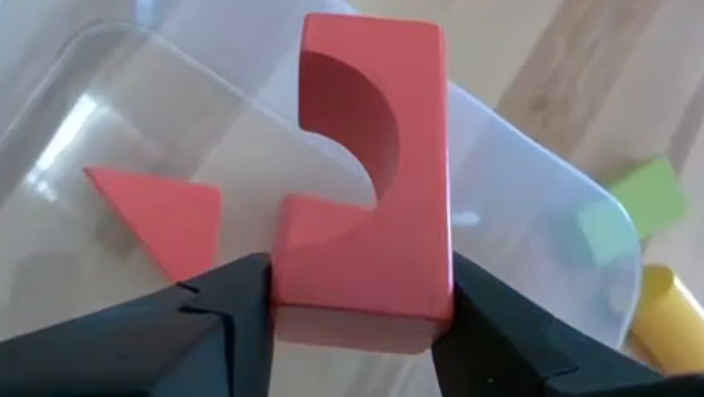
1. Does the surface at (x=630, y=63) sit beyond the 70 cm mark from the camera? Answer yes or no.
no
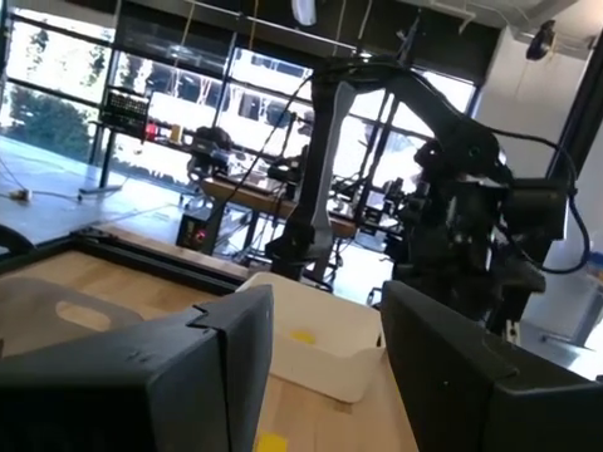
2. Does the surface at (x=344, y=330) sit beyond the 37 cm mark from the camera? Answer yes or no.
yes
